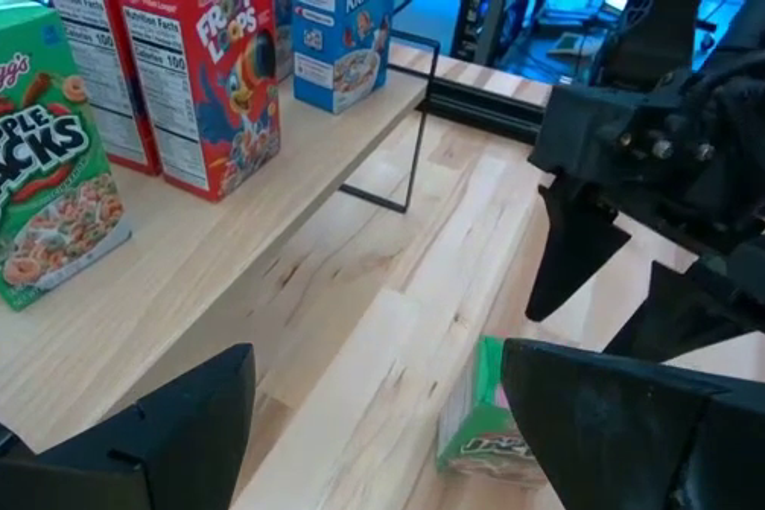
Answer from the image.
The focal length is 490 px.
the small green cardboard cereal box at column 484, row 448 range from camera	31.2 cm
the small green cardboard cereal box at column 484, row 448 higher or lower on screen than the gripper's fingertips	lower
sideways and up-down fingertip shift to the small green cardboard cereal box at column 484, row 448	right by 8.7 cm, down by 15.3 cm
